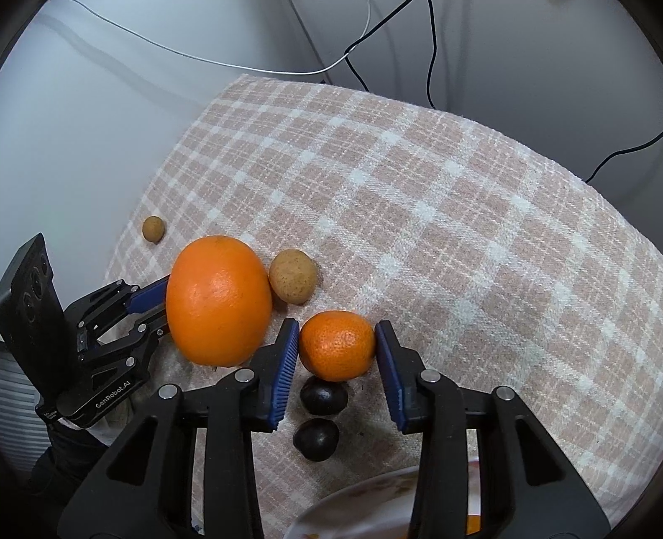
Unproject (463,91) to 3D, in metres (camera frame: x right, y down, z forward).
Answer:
(0.178, -0.238, 0.253)

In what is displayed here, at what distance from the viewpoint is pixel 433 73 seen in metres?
0.255

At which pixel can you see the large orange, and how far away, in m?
(217, 298), 0.115 m

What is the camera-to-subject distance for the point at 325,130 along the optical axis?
180 mm

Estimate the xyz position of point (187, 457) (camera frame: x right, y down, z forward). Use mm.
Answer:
(-44, 57, 53)

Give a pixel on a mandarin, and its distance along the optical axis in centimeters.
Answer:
(337, 346), 11.0 centimeters

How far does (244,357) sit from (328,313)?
0.056m

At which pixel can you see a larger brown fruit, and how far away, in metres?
(292, 275), 0.135 metres

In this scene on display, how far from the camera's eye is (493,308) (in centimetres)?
11.6

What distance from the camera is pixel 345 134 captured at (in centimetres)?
17.3

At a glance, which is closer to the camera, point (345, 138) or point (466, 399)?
point (466, 399)

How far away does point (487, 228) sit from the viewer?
0.127 meters

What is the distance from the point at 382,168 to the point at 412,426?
0.146 m

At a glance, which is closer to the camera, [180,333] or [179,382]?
[180,333]

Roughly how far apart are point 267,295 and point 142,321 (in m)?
0.099

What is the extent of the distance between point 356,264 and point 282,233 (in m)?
0.057

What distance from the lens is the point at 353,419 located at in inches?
4.93

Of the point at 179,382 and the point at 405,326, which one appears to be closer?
the point at 405,326

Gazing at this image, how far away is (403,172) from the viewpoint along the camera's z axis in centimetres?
15.2

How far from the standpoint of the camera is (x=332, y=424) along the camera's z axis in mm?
122
